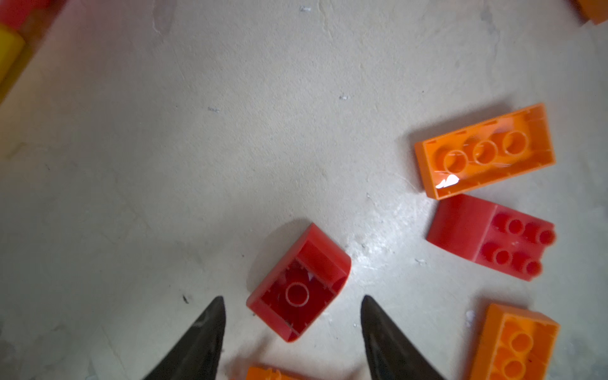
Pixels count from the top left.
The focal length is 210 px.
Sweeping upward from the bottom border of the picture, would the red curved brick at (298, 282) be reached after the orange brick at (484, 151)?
no

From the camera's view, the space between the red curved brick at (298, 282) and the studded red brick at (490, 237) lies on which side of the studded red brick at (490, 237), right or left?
left

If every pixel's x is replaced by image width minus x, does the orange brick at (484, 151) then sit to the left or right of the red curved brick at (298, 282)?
left

